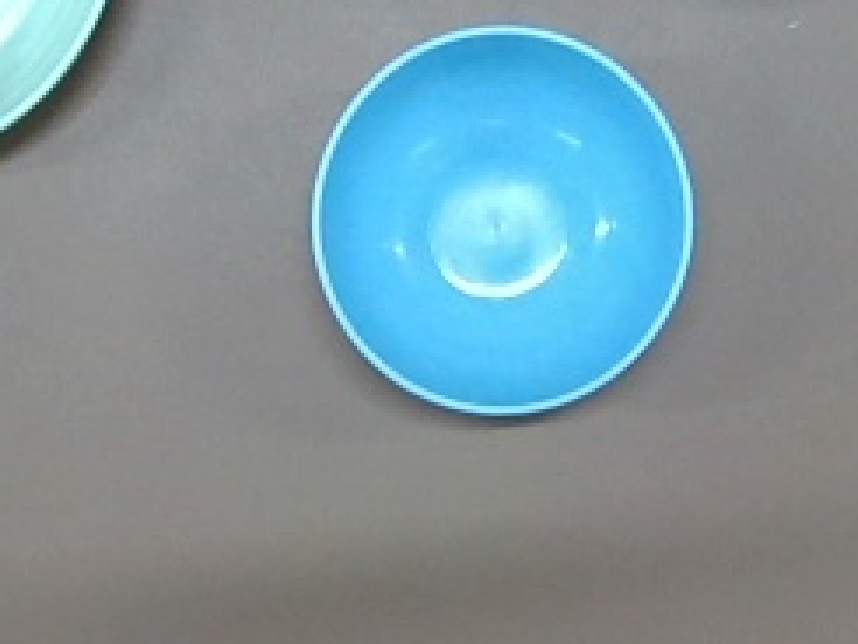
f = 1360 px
Prompt: Does the blue bowl located at [502, 201] measure less than 70mm from side to side? (Y/N)
Response: N.

